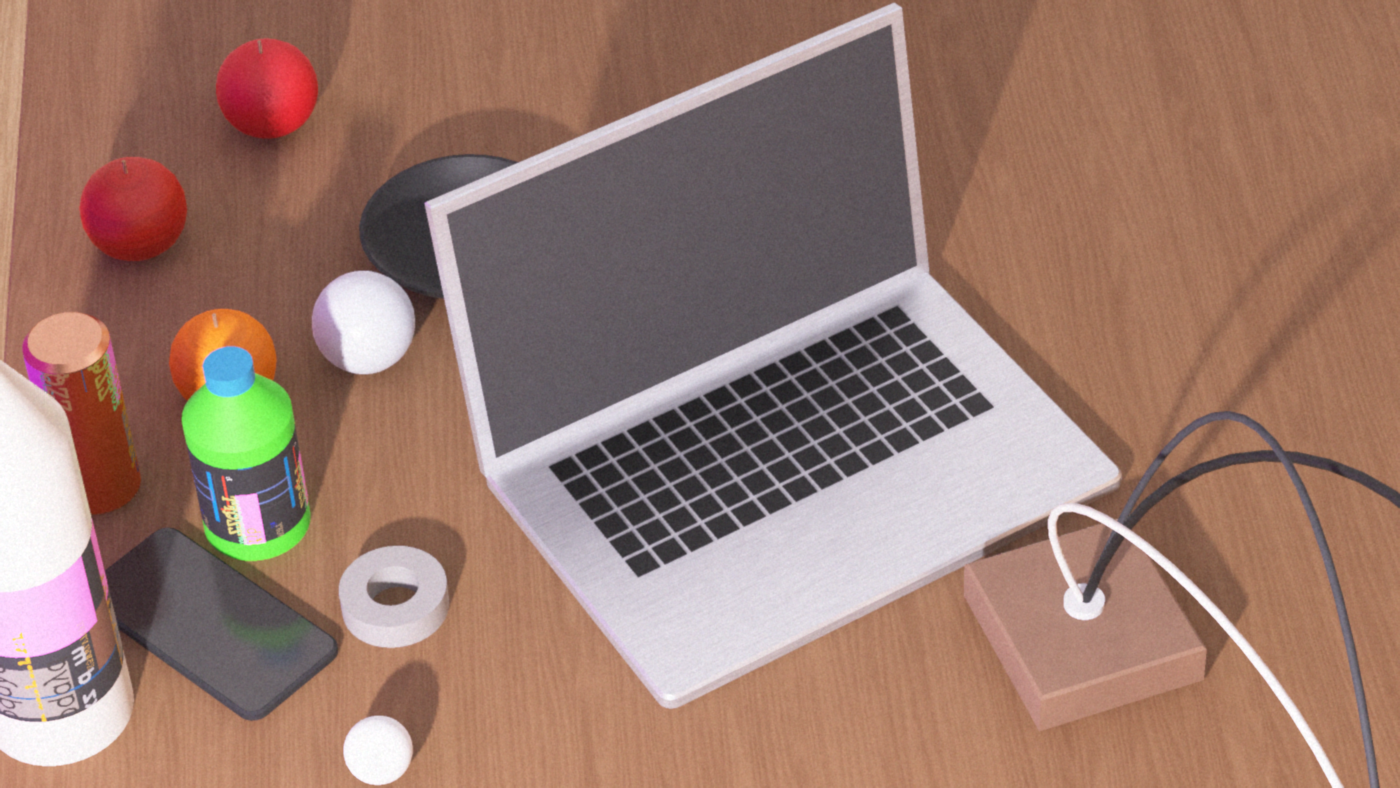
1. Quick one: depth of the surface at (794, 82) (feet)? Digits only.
7.2
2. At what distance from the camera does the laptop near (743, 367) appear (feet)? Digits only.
7.5
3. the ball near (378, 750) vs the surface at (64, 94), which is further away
surface at (64, 94)
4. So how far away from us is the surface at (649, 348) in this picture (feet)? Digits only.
7.3
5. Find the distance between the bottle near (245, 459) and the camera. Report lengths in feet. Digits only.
7.0
